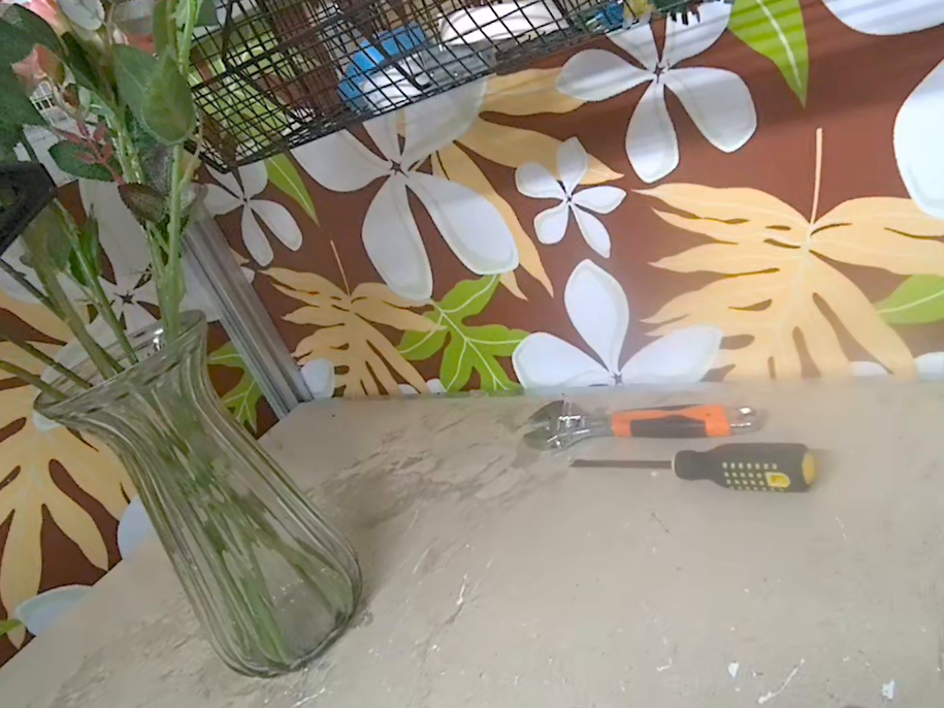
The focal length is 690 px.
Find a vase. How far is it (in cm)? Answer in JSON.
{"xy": [267, 567], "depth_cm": 46.1}
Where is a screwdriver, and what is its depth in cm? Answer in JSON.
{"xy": [749, 468], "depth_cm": 43.4}
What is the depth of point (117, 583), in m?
0.648
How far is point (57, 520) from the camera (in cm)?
69.3
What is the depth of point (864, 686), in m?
0.318
